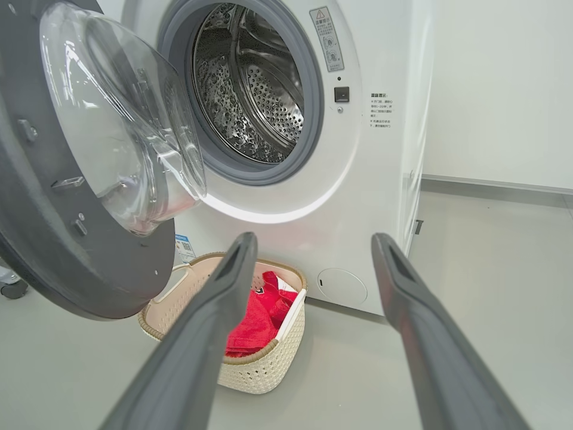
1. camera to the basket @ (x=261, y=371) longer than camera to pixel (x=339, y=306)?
No
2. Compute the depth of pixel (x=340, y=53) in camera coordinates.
36.7 cm
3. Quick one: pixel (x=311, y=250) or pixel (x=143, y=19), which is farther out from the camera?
Pixel (x=311, y=250)
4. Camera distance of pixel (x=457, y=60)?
74.5 cm
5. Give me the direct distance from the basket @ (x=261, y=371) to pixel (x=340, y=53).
45.4 cm
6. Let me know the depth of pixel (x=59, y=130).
22.6 cm
